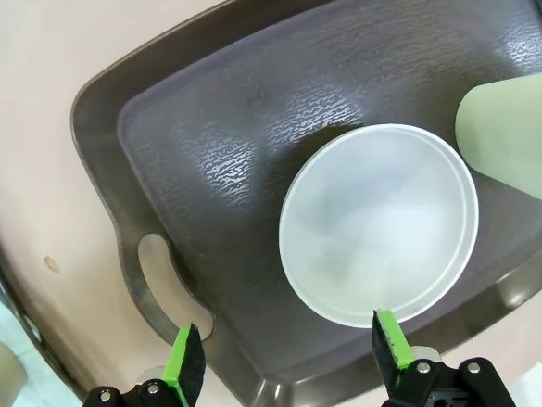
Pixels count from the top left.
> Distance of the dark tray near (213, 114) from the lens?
193 mm
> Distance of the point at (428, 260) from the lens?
187 mm
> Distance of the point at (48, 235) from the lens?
202 mm
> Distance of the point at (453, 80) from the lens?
204 mm
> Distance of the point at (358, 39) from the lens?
190 mm
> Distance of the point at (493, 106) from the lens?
168 mm
